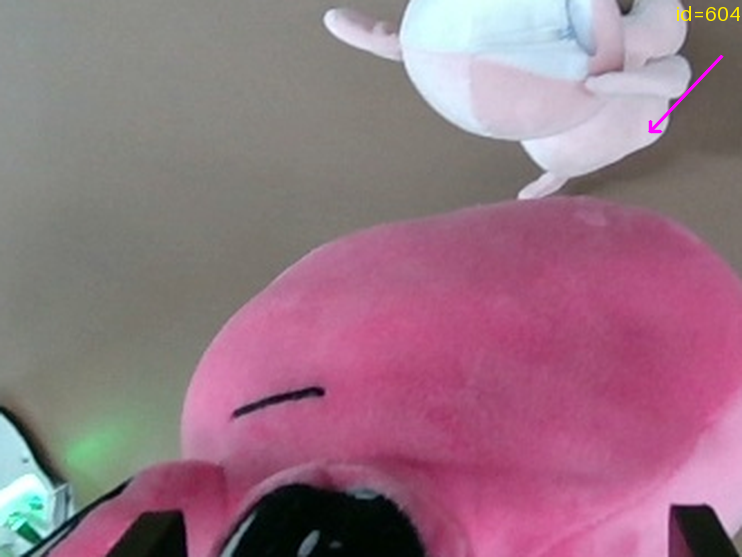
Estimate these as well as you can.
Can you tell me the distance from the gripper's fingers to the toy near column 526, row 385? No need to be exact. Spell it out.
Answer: two inches
